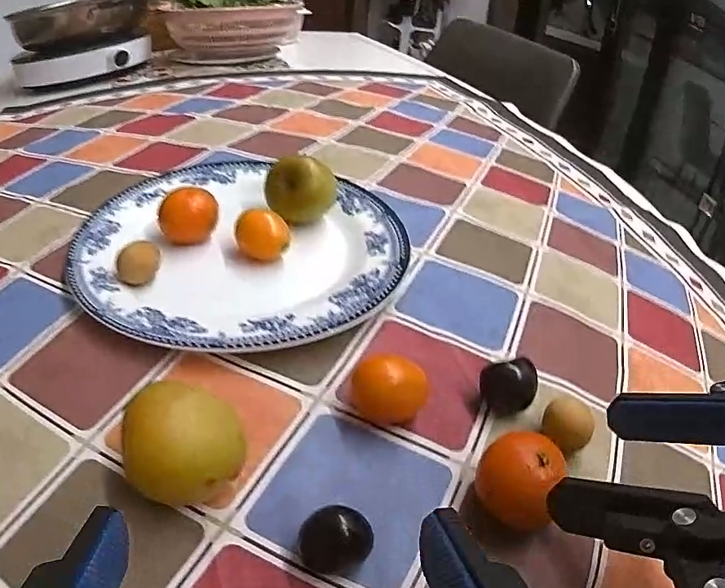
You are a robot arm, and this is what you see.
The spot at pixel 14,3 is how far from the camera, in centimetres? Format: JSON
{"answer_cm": 129.0}

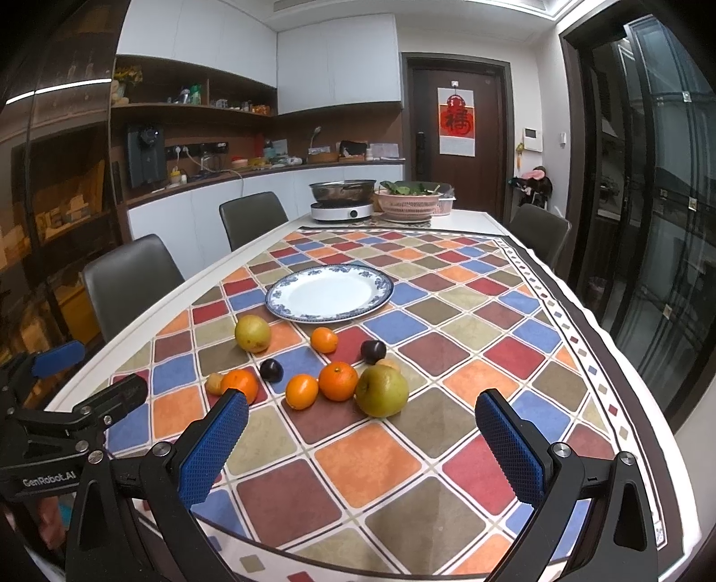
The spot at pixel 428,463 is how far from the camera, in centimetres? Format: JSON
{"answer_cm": 20.0}

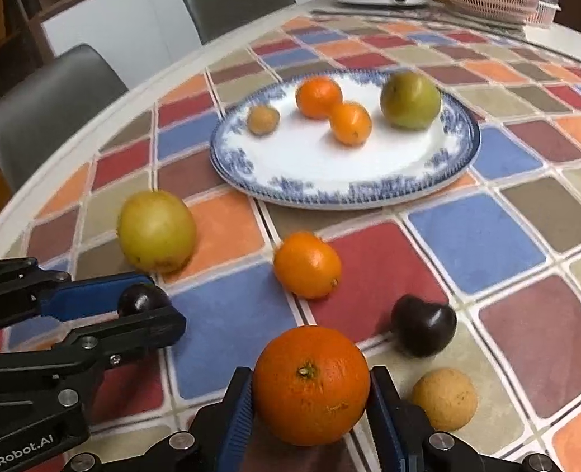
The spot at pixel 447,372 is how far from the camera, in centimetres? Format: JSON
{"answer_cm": 11.7}

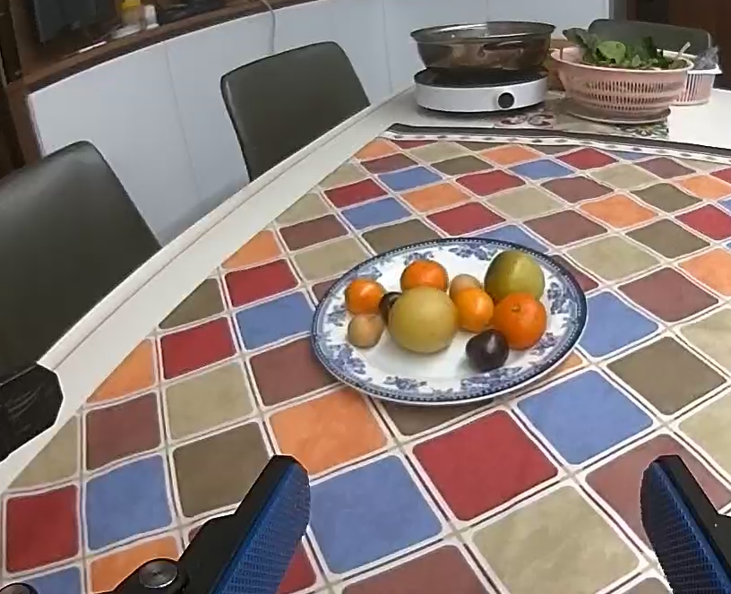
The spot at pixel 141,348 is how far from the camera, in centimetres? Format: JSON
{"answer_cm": 48.4}

